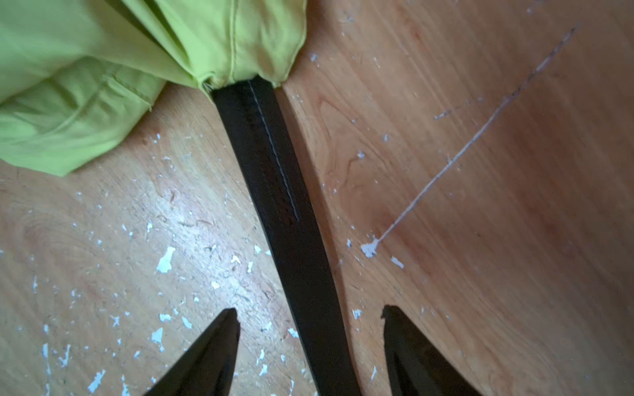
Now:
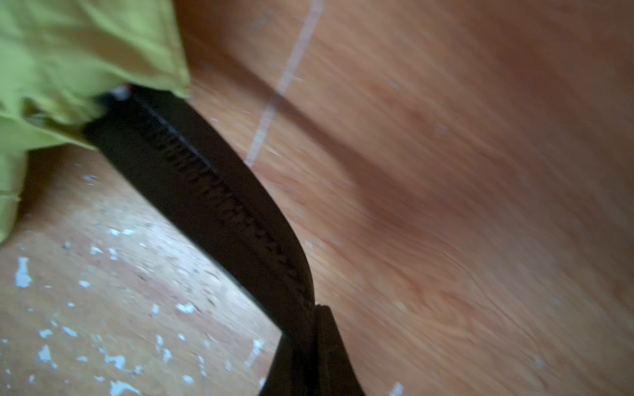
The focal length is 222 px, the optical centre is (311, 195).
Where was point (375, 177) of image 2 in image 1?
[498, 268]
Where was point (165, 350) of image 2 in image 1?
[263, 364]
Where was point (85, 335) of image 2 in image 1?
[198, 329]
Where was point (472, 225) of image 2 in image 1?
[574, 336]
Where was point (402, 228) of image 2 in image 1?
[509, 319]
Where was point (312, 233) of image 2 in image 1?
[427, 300]
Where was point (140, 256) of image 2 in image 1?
[270, 276]
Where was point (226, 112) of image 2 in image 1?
[384, 178]
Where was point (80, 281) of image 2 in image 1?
[211, 282]
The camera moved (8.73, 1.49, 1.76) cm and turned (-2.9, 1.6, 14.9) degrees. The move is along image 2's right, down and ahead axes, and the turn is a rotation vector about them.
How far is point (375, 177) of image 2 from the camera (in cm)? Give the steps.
Same point in image 1: (498, 268)
Lens distortion: small
Without the rotation = (498, 268) rotated by (2.9, -1.6, -14.9) degrees = (497, 207)
Parallax in x = 497 - 375 = 122 px
Pixels from centre = 497 - 311 = 186 px
Depth = (focal length * move right - pixels from centre * move ahead) / parallax = (222 * 8.73 - 186 * 1.76) / 122 = (1938.06 - 327.36) / 122 = 1610.7 / 122 = 13.2 cm
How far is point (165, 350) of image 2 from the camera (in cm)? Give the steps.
Same point in image 1: (263, 364)
Lens distortion: small, but non-square pixels can throw off triangulation
Depth ≈ 14.8 cm
